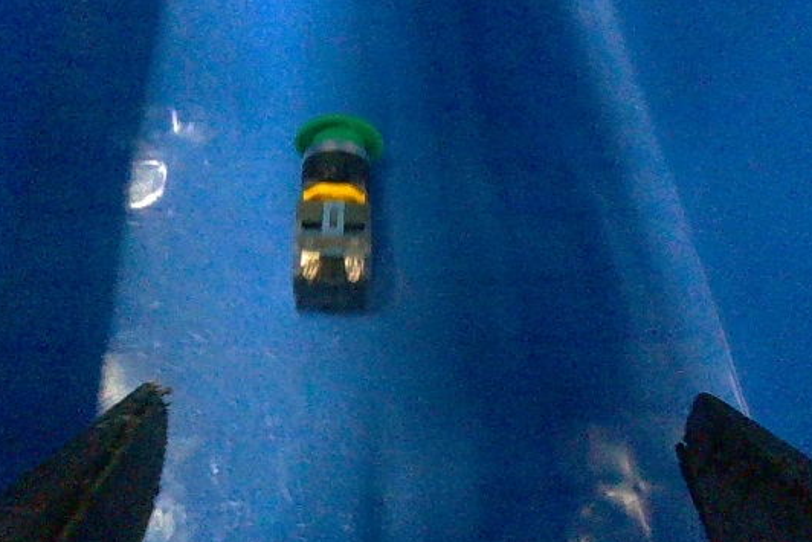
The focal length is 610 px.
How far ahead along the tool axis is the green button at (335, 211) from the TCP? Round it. Approximately 15cm.
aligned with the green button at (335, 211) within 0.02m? nope
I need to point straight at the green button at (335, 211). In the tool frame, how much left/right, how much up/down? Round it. 2cm left, then 3cm down.
